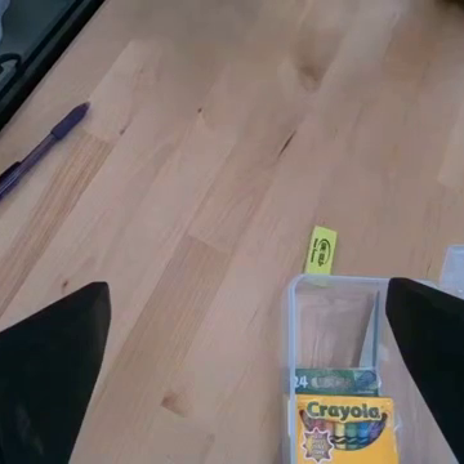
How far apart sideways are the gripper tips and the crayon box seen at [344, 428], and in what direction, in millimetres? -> right by 84 millimetres
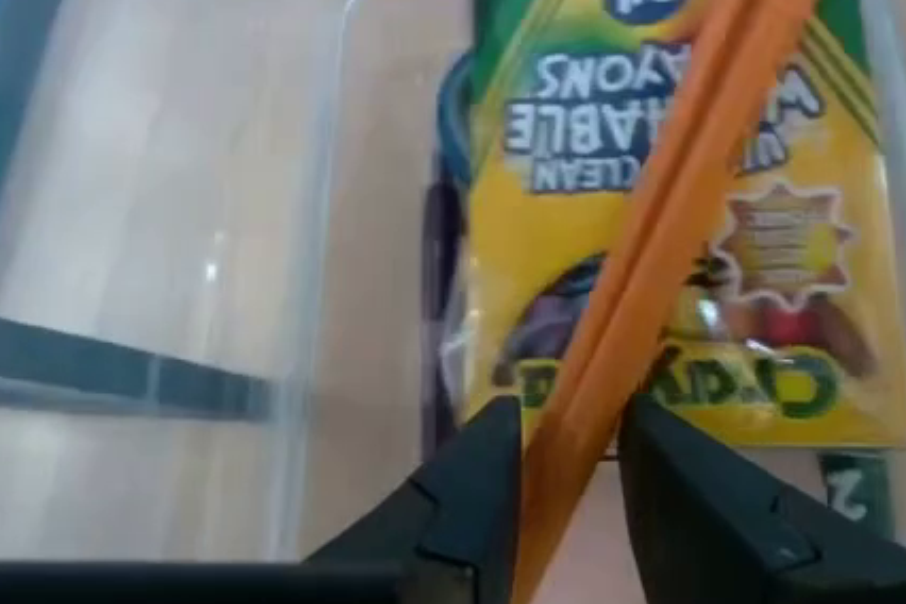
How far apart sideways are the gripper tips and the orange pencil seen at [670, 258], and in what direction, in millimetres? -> right by 17 millimetres
